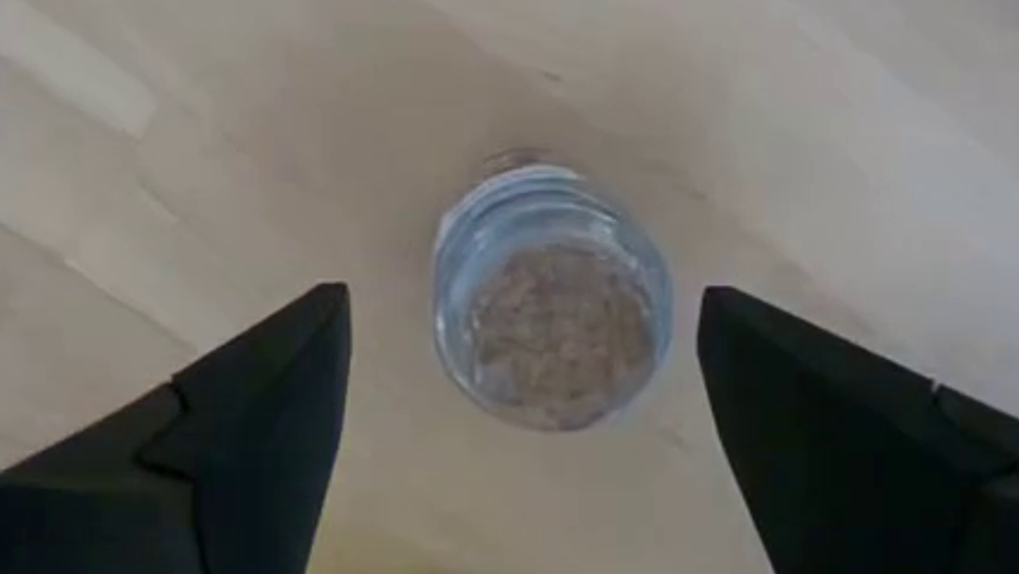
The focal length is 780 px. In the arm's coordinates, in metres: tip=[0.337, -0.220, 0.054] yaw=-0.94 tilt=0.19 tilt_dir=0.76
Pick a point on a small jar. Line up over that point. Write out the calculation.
Small jar: at (551, 279)
Spot straight below the gripper: (529, 295)
Error right in the image ≈ 0.004 m
Error up in the image ≈ 0.002 m
Image right, in the arm's axes = (cos(yaw), sin(yaw)) = (cos(-0.94), sin(-0.94)) = (0.590, -0.808)
Image up, in the arm's axes = (-sin(yaw), cos(yaw)) = (0.808, 0.590)
Move = error right × image right + error up × image up = 0.004 × (0.590, -0.808) + 0.002 × (0.808, 0.590) = (0.004, -0.002) m
New position = tip + move = (0.337, -0.220) + (0.004, -0.002) = (0.341, -0.222) m
Length of the move = √(0.004² + (-0.002)²) = 0.004 m
Lined up to begin with (within 0.02 m)? 0.004 < 0.02, so yes
